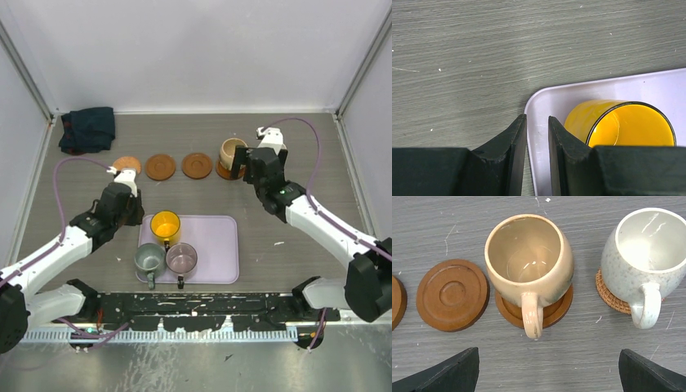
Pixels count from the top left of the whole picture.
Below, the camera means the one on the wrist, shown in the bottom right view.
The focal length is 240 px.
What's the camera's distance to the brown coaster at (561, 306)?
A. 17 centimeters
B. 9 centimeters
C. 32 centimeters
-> C. 32 centimeters
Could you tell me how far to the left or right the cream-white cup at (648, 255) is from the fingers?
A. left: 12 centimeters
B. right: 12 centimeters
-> B. right: 12 centimeters
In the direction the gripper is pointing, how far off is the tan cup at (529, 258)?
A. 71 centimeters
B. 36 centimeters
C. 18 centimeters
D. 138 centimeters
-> C. 18 centimeters
